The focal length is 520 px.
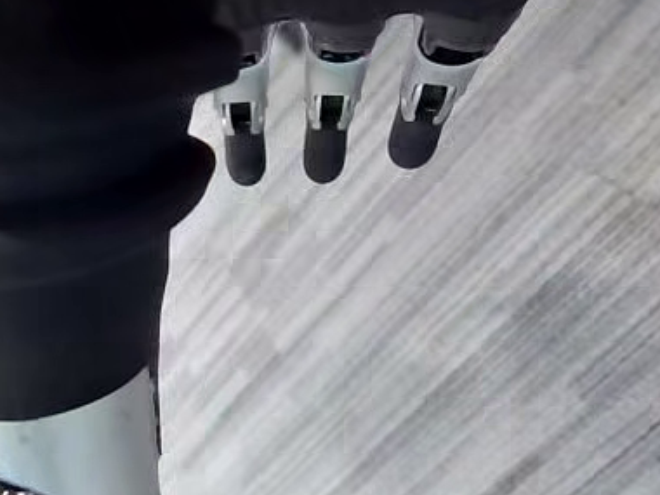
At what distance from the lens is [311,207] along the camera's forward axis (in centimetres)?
89.8

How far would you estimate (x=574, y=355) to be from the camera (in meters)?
0.60

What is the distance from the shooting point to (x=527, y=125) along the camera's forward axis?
0.74 m

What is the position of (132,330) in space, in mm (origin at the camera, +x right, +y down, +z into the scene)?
(-23, 10, 59)

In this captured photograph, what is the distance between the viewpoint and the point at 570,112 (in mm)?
713

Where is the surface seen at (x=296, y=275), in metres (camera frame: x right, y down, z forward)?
(-0.056, 0.045, 0.860)

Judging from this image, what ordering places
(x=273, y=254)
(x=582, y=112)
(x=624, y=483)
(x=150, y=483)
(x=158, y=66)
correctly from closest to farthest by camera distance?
(x=158, y=66) → (x=150, y=483) → (x=624, y=483) → (x=582, y=112) → (x=273, y=254)

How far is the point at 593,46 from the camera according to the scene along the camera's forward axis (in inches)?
28.78

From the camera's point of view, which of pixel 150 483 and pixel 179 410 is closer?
pixel 150 483

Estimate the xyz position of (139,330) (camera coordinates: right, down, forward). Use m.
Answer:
(-0.023, 0.010, 0.060)

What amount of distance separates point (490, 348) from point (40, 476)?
0.64 m

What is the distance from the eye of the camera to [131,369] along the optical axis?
2.36 inches

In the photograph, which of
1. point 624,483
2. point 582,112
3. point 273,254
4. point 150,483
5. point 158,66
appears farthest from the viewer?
point 273,254

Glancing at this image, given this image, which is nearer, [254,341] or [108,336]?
[108,336]

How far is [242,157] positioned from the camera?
0.14 m

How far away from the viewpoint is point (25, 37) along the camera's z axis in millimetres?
39

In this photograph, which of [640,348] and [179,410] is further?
[179,410]

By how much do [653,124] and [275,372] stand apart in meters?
0.57

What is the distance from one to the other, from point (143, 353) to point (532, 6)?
871 millimetres

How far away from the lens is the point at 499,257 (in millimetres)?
687

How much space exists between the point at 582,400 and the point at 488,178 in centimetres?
29.9

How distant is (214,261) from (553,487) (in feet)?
2.16

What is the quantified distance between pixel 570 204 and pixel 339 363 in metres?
0.35
